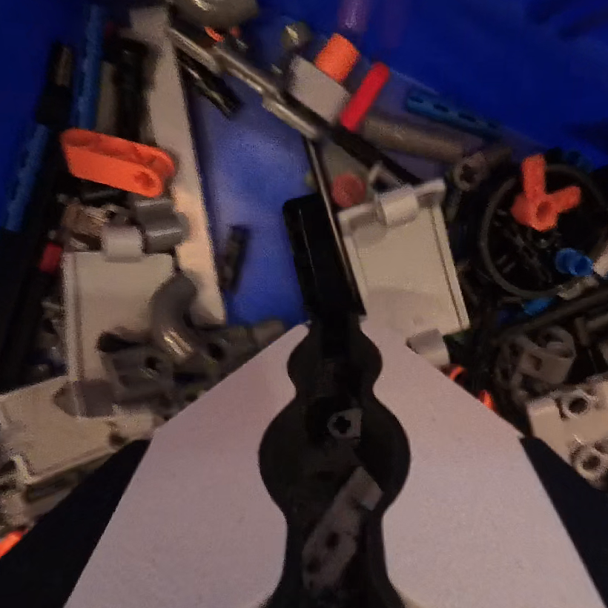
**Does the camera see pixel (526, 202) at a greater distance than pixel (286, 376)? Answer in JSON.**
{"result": true}

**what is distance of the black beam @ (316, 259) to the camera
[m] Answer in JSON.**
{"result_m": 0.144}

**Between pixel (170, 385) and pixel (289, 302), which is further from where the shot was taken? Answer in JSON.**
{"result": "pixel (289, 302)"}

